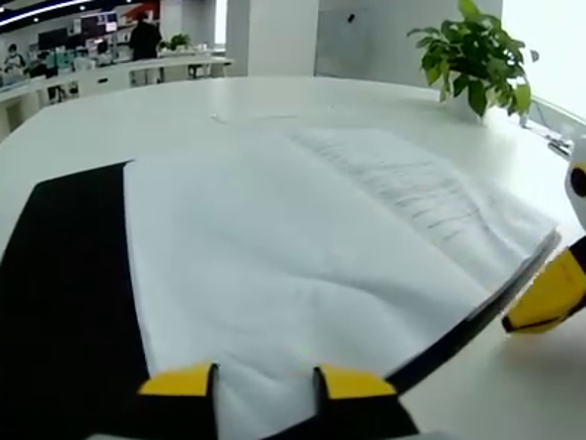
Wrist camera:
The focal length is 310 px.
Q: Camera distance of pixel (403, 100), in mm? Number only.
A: 834
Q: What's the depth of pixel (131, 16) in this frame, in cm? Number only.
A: 490.5
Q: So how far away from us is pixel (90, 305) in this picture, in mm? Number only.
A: 138
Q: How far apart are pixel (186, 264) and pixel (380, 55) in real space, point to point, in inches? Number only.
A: 127.7
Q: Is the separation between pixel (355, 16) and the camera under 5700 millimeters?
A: Yes
